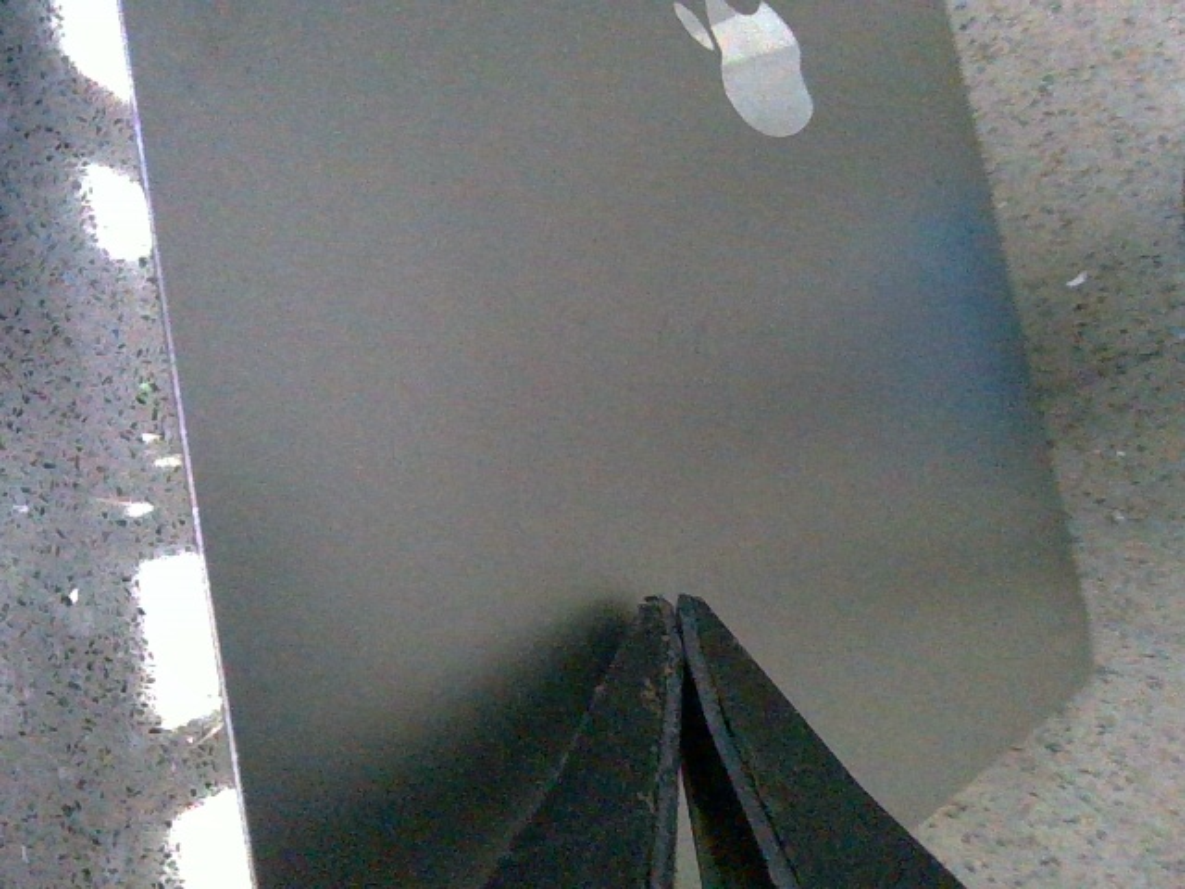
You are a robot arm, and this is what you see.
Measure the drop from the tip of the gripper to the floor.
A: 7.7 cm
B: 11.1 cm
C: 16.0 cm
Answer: B: 11.1 cm
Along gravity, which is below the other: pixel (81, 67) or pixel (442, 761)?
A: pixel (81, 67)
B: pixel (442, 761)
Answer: A: pixel (81, 67)
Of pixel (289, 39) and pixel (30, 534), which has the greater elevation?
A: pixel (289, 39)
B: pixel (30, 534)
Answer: A: pixel (289, 39)
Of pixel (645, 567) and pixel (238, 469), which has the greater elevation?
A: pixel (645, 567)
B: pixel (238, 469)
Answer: B: pixel (238, 469)
